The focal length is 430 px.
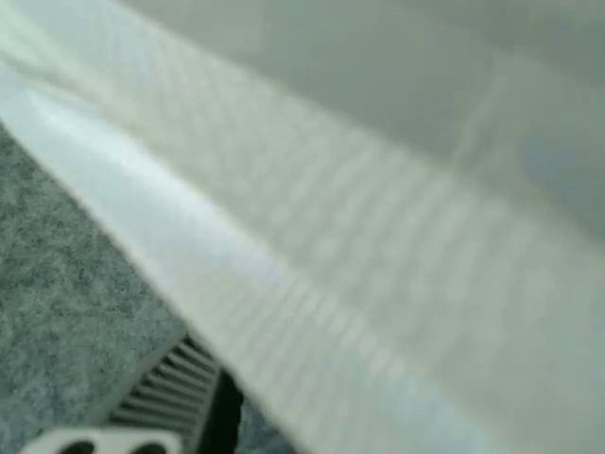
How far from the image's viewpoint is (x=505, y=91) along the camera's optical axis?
0.527 ft

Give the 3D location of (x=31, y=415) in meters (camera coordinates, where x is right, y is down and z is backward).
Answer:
(-0.091, 0.063, -0.143)

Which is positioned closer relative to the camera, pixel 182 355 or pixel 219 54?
pixel 182 355

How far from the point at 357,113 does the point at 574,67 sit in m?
0.083

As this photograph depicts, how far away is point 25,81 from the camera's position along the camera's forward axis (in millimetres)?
168

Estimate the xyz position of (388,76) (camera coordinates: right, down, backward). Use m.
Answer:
(0.033, -0.059, -0.164)

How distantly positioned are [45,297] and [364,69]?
0.475 feet

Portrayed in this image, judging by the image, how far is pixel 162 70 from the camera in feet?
0.543

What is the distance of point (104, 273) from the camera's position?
0.508 ft

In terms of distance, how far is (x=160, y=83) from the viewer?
16.3 centimetres

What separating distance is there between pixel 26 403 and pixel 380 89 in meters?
0.167

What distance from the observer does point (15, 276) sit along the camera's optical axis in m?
0.156

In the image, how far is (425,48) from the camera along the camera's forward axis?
16.8cm

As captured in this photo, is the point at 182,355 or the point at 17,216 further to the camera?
the point at 17,216

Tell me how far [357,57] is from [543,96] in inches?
2.75

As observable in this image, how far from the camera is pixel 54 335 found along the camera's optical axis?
150 mm

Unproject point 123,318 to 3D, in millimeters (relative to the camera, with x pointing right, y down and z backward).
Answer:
(-63, 32, -151)

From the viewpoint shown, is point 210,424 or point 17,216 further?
point 17,216

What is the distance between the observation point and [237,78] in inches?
6.47

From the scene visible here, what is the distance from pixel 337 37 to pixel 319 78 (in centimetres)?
2.1

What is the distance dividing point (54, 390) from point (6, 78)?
0.402 ft
